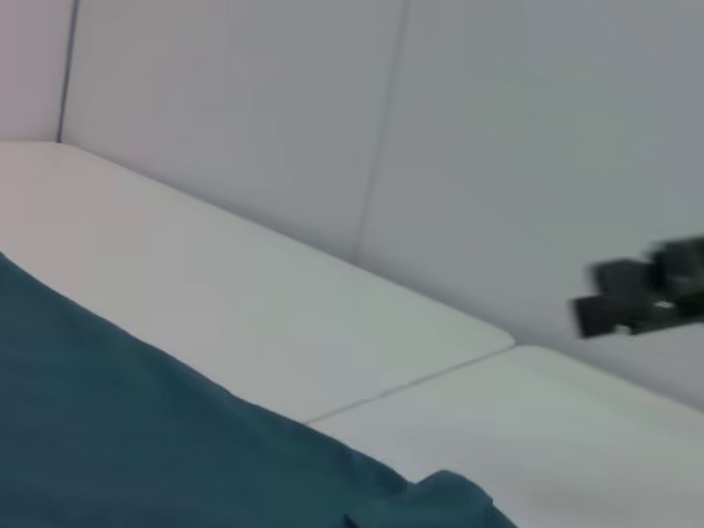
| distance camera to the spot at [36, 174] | 105 centimetres |
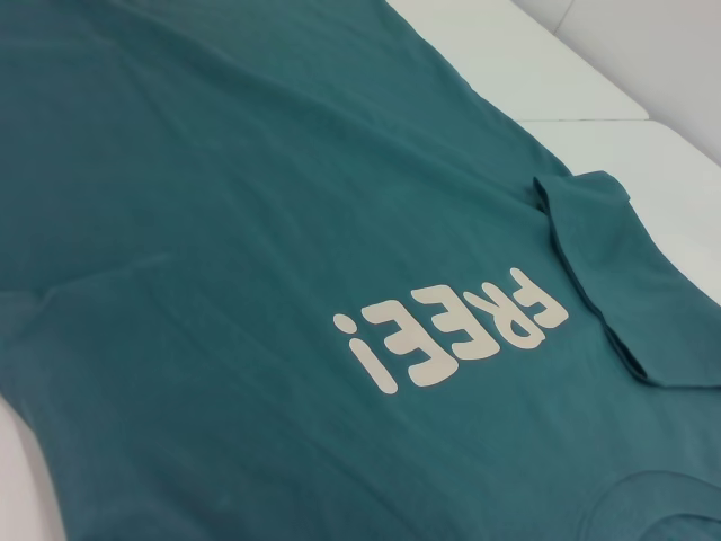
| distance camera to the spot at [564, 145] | 65 centimetres |
